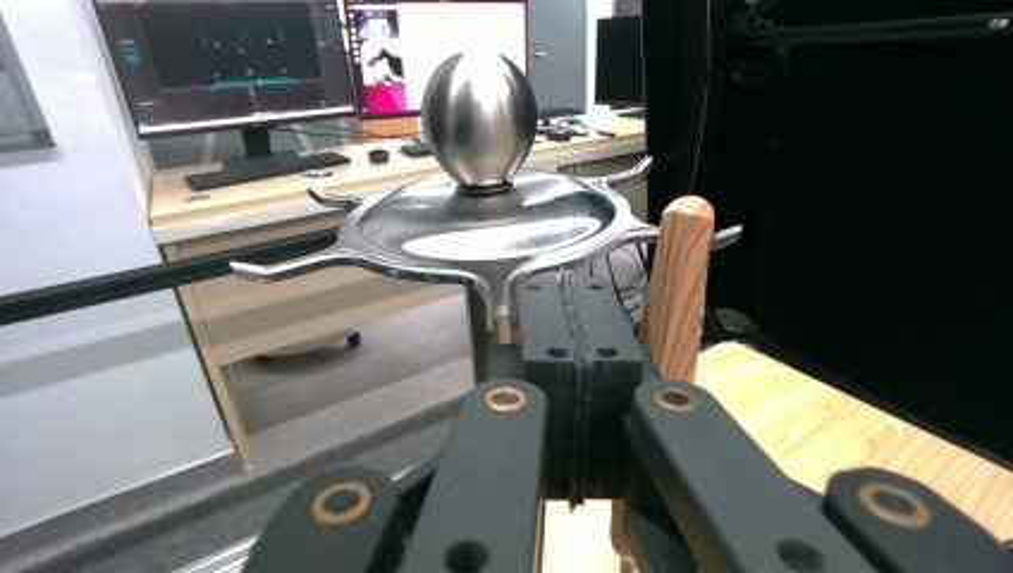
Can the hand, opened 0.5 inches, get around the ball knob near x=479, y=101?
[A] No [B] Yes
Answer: [A]
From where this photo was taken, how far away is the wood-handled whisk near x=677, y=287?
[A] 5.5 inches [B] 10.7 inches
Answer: [A]
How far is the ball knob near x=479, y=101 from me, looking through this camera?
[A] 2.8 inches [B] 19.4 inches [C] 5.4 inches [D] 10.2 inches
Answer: [C]
